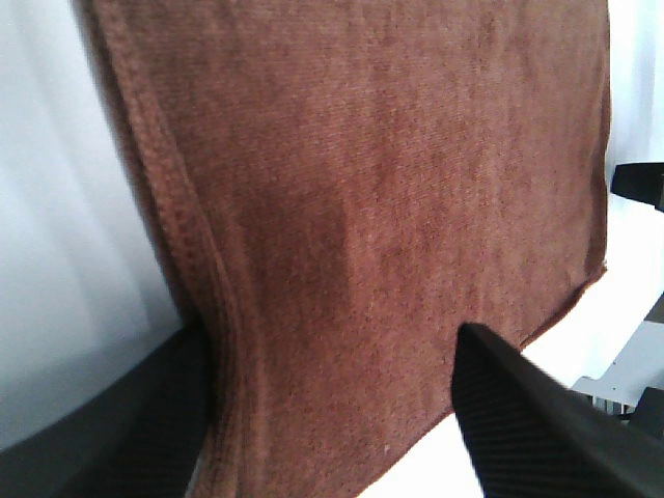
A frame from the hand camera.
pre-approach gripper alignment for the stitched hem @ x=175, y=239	3.2 centimetres left and 3.3 centimetres up
